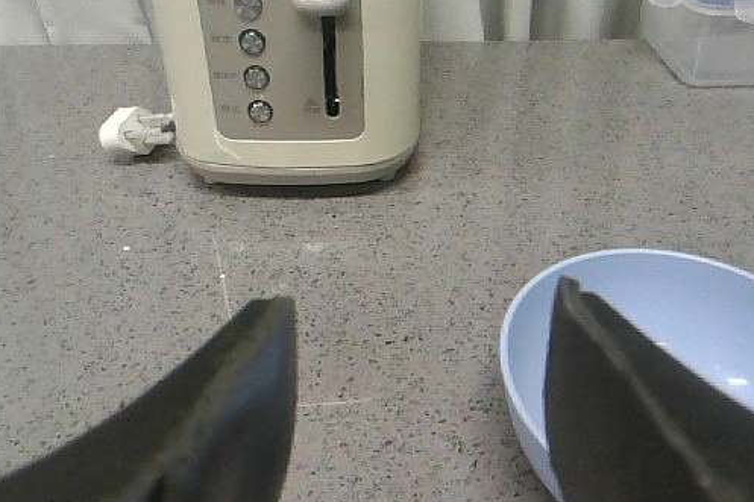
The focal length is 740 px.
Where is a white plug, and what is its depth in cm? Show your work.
Pixel: (134, 131)
Edge pixels: (136, 106), (136, 155)
Apparent size = 155 - 106 = 49 px
True size ≈ 3.2 cm
Distance = focal length * true size / apparent size = 740 * 3.2 / 49 = 48.3 cm
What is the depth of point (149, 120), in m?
0.480
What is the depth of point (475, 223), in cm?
43.5
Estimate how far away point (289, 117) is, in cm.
41.8
